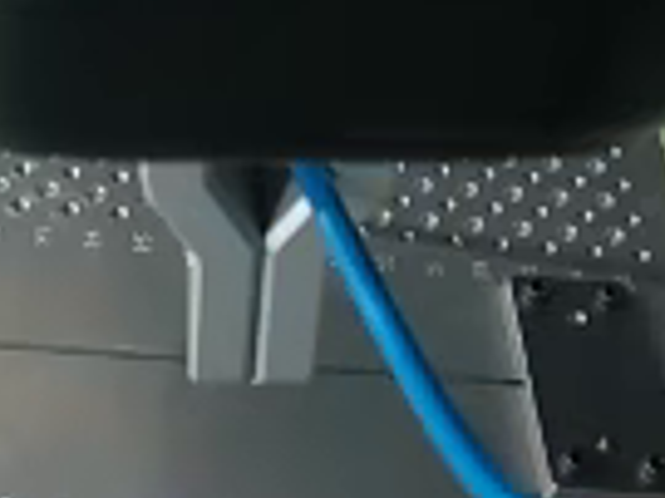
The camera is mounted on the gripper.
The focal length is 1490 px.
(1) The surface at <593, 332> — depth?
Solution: about 0.609 meters
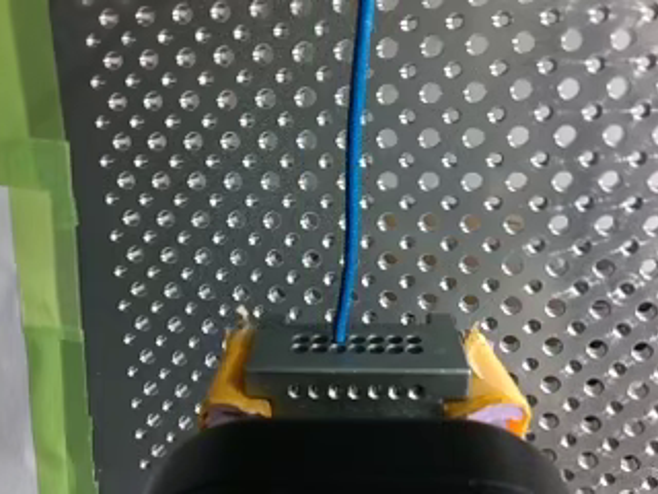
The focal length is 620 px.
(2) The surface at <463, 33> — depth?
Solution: about 0.276 meters
